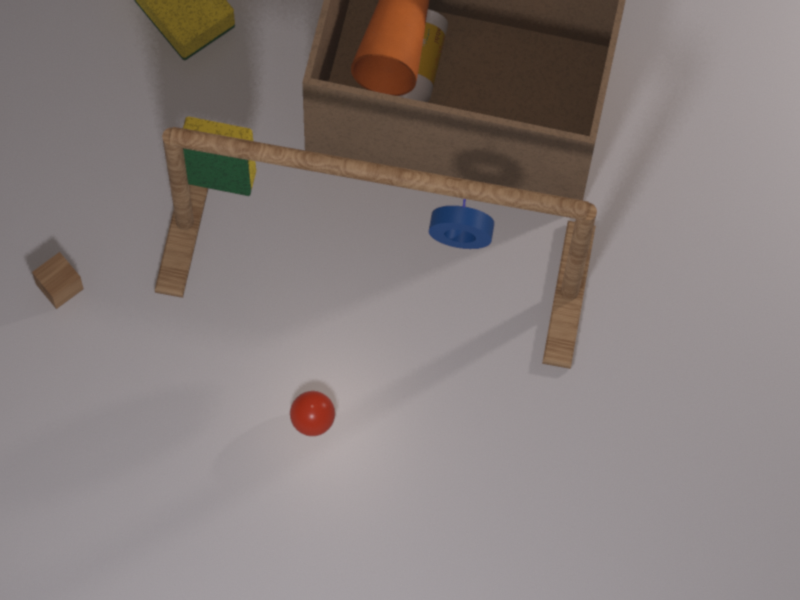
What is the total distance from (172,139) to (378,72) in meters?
0.309

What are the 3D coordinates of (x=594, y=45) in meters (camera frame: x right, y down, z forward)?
(0.211, -0.276, 2.856)

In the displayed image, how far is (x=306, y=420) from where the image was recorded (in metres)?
2.658

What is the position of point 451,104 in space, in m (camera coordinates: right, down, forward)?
(0.055, -0.210, 2.828)

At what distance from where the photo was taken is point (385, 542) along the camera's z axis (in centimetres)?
265.7

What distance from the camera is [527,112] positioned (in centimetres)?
282.6

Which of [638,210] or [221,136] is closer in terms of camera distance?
[221,136]

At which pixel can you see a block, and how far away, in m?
(57,280), 2.713 m

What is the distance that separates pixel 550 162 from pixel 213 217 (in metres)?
0.364

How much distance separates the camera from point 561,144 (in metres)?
2.650

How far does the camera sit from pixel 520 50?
285.2 cm

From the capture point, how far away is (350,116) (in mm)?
2699

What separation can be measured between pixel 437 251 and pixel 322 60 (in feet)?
0.768

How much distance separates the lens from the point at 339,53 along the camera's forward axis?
284.7cm

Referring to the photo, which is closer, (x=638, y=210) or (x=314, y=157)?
(x=314, y=157)

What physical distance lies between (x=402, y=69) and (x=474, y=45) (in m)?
0.115

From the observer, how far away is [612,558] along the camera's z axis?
8.711 ft
